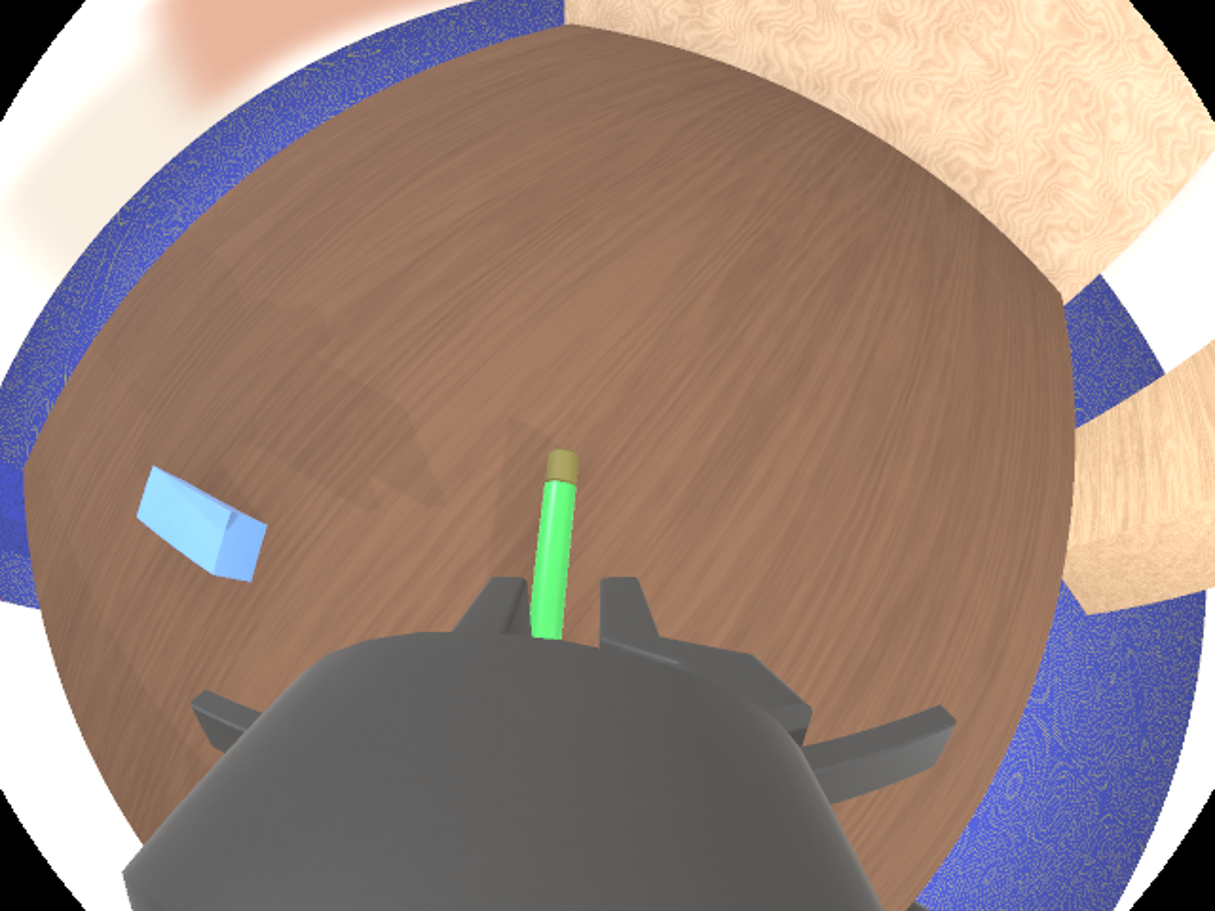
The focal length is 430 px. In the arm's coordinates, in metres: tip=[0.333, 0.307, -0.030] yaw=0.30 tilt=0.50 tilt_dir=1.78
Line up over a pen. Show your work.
Pen: pixel (553, 545)
Spot straight below the gripper: (569, 616)
Gap right in the image ≈ -0.005 m
Gap up in the image ≈ 0.024 m
Image right, in the arm's axes = (cos(yaw), sin(yaw)) = (cos(0.30), sin(0.30)) = (0.955, 0.296)
Image up, in the arm's axes = (-sin(yaw), cos(yaw)) = (-0.296, 0.955)
Move = gap right · image right + gap up · image up = -0.005 · (0.955, 0.296) + 0.024 · (-0.296, 0.955) = (-0.012, 0.021) m
Target = tip + move = (0.333, 0.307) + (-0.012, 0.021) = (0.321, 0.328) m
Length of the move = √((-0.012)² + 0.021²) = 0.024 m
Lined up to begin with (within 0.02 m)? 0.024 ≥ 0.02, so no
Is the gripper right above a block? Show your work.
Block: pixel (202, 526)
Spot straight below the gripper: (569, 616)
Gap right in the image ≈ -0.147 m
Gap up in the image ≈ 0.020 m
Image right, in the arm's axes = (cos(yaw), sin(yaw)) = (cos(0.30), sin(0.30)) = (0.955, 0.296)
Image up, in the arm's axes = (-sin(yaw), cos(yaw)) = (-0.296, 0.955)
Move = gap right · image right + gap up · image up = -0.147 · (0.955, 0.296) + 0.020 · (-0.296, 0.955) = (-0.146, -0.024) m
Target = tip + move = (0.333, 0.307) + (-0.146, -0.024) = (0.187, 0.283) m
Length of the move = √((-0.146)² + (-0.024)²) = 0.148 m
Lined up (within 0.02 m)? 0.148 ≥ 0.02, so no
